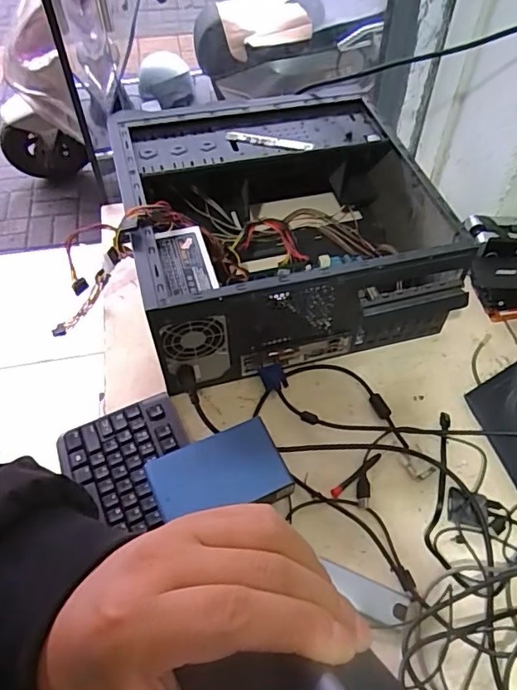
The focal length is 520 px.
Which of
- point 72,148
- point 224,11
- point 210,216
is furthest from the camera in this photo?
point 72,148

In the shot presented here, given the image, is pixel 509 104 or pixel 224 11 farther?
pixel 224 11

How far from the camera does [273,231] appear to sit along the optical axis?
84.6 cm

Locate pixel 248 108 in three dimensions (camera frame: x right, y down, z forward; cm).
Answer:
(-1.3, -35.5, 78.9)

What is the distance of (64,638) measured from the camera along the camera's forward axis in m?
0.192

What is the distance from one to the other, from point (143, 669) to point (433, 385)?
0.601 meters

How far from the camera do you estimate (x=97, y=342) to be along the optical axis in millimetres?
1642

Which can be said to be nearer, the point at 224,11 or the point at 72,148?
the point at 224,11

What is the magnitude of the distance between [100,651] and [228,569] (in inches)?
1.94

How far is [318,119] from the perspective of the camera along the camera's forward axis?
2.604ft

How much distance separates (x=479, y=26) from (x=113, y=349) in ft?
2.273

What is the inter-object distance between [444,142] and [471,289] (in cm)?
28.3

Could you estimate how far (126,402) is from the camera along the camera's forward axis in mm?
697

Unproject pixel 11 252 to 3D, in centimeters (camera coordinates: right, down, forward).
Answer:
(-85.1, -32.0, 187.4)

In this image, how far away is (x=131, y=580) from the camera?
18.9 centimetres

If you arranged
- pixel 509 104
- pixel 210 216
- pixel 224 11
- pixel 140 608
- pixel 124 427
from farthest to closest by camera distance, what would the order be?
pixel 224 11, pixel 210 216, pixel 509 104, pixel 124 427, pixel 140 608

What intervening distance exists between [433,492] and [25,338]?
1454mm

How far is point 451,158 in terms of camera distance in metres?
0.884

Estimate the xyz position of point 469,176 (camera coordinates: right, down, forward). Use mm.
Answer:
(353, -280, 849)

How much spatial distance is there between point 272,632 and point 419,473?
1.634 feet

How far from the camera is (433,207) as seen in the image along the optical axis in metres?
0.702

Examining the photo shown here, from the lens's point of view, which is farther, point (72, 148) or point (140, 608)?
point (72, 148)

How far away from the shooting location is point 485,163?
802 mm
